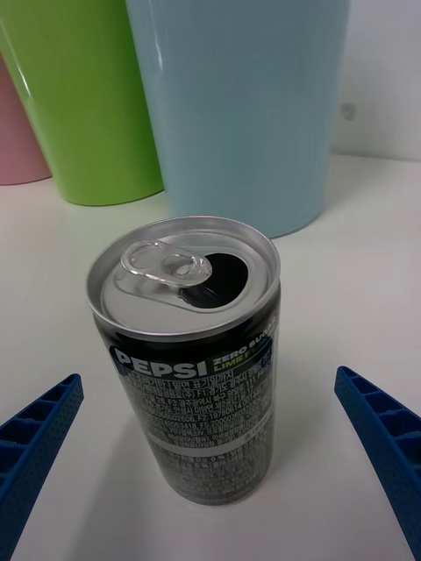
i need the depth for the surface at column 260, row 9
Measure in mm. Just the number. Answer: 188
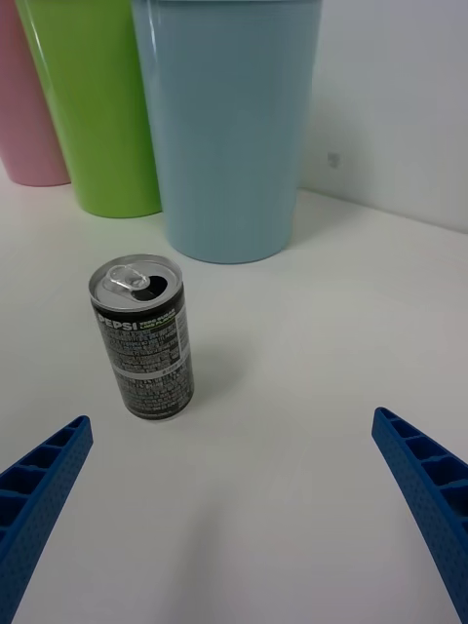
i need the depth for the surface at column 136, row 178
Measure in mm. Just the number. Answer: 449
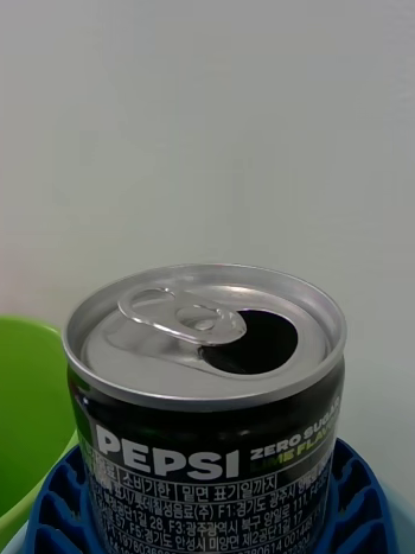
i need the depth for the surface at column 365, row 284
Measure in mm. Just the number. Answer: 238
